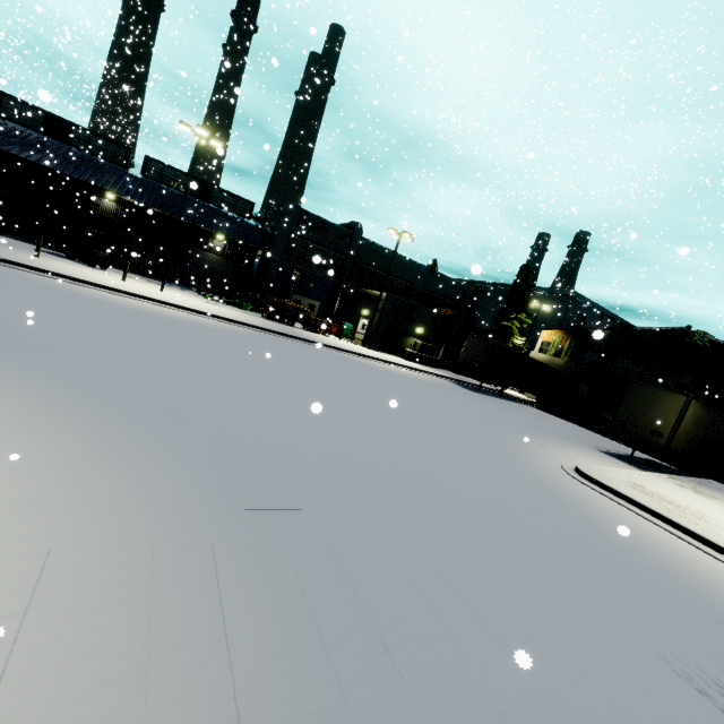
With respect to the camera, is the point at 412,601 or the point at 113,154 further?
the point at 113,154

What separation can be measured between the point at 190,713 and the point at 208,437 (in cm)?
438

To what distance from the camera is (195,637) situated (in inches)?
116

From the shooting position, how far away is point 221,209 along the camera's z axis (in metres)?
37.8

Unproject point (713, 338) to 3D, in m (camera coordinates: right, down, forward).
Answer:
(27.31, -1.80, 28.14)

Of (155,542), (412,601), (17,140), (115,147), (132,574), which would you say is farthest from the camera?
(115,147)

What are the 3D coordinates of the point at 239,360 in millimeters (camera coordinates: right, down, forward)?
(-4360, -60, 12859)

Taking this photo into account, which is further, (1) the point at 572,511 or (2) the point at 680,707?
(1) the point at 572,511

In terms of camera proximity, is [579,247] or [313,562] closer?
[313,562]

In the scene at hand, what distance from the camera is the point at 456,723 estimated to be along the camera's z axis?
2.95 metres

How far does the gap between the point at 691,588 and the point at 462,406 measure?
40.5ft

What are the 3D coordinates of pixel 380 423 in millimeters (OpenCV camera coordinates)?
(559, 1845, 10836)

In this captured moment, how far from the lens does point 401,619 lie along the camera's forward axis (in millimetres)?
3811

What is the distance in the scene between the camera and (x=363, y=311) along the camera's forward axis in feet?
109

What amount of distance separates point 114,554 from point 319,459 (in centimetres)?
387

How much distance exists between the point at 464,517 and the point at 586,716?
10.7 feet

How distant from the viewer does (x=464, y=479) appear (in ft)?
28.1

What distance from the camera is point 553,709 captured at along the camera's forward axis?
3363mm

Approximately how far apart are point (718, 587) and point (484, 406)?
14.6 m

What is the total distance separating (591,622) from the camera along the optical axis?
190 inches

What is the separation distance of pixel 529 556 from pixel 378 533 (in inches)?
109

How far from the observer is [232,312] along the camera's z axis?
24.3m

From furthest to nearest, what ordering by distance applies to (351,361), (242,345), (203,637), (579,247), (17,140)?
(579,247)
(17,140)
(351,361)
(242,345)
(203,637)
